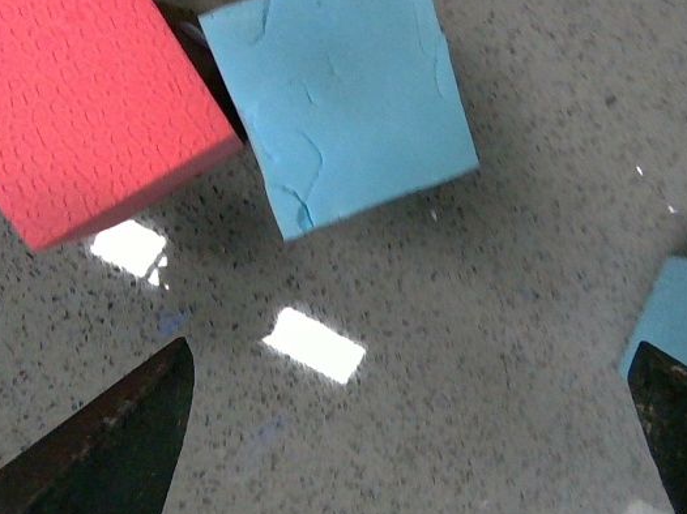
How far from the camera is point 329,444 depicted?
214 millimetres

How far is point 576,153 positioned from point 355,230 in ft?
0.330

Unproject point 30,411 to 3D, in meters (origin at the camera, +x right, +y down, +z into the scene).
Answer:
(-0.115, 0.057, 0.192)

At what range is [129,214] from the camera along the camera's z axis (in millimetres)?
179

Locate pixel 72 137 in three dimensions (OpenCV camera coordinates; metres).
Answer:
(-0.066, -0.029, 0.129)

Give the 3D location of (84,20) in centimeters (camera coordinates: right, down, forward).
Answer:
(-6.2, -5.7, 12.6)

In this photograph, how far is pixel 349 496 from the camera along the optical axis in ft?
0.718

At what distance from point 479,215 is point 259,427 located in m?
0.124

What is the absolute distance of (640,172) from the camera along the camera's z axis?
22.4cm

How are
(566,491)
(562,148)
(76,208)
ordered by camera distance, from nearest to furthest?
(76,208) → (562,148) → (566,491)

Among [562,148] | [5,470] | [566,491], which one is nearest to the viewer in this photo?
[5,470]

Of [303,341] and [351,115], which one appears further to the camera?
[303,341]

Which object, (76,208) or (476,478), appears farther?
(476,478)

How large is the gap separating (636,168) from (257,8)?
17.7 cm

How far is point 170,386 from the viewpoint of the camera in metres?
0.088

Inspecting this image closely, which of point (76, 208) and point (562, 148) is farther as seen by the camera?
point (562, 148)

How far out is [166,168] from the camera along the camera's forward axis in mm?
134

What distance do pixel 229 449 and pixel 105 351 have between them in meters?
0.061

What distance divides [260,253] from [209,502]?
0.103 meters

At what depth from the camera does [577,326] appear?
228 millimetres

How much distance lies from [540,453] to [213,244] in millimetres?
171

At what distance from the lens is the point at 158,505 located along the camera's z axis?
0.287ft

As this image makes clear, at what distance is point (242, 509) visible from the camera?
0.211 metres
